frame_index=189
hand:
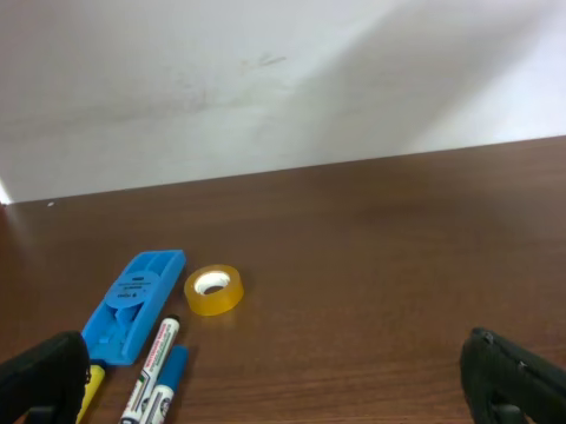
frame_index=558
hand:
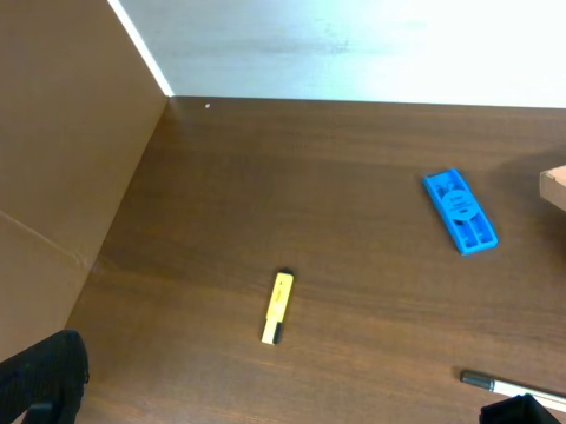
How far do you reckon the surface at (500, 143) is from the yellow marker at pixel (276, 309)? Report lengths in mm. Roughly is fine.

481mm.

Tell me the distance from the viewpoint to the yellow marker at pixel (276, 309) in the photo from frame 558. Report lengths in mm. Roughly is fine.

588mm.

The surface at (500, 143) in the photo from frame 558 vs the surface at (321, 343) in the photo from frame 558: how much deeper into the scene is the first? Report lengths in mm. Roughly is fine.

107mm.

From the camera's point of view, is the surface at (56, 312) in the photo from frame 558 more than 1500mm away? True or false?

False.

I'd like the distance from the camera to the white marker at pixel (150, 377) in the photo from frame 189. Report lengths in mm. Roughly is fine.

292mm.

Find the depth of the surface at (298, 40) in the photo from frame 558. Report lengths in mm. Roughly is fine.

684mm.

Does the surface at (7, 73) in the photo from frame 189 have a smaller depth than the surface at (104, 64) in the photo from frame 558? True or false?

True.

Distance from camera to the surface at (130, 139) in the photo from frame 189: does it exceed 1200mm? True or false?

False.

